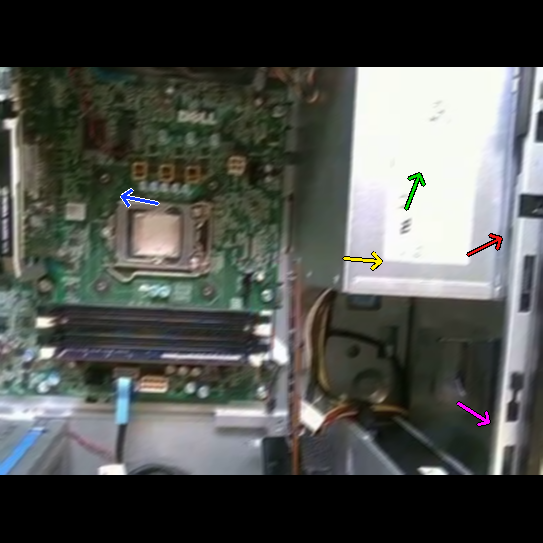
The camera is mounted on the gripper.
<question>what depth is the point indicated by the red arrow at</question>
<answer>260 mm</answer>
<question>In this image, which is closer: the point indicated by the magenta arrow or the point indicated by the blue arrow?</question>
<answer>The point indicated by the magenta arrow</answer>
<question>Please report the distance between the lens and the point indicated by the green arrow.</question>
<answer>254 mm</answer>
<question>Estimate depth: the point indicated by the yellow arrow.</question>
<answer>252 mm</answer>
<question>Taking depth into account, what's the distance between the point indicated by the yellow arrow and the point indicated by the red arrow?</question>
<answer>61 mm</answer>
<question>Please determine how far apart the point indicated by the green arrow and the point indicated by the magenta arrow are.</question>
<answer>128 mm</answer>
